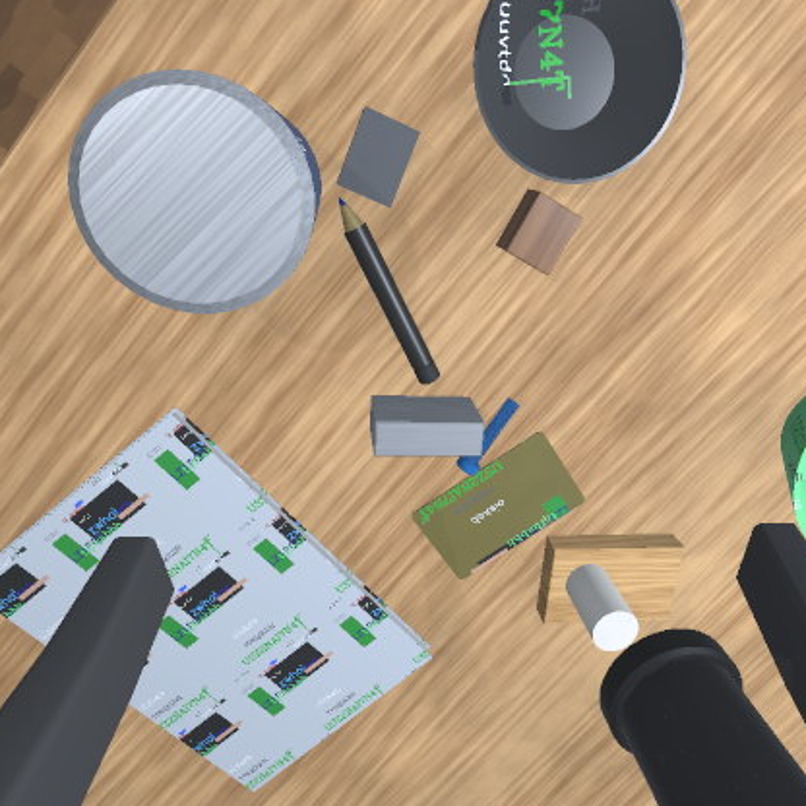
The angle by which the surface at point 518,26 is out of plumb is 46°.
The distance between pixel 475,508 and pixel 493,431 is 5.1 cm.
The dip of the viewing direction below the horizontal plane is 69°.
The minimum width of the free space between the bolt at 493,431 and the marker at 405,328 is 3.7 cm.
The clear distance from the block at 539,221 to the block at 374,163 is 5.6 cm.
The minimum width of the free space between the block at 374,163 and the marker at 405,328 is 0.5 cm.
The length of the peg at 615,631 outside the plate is 4.2 cm.
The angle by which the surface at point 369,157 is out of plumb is 90°.
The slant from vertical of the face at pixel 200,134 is 90°.
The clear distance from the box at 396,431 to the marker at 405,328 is 0.8 cm.
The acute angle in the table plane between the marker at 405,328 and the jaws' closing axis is 67°.
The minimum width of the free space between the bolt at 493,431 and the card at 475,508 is 0.4 cm.
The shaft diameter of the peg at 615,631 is 2.5 cm.
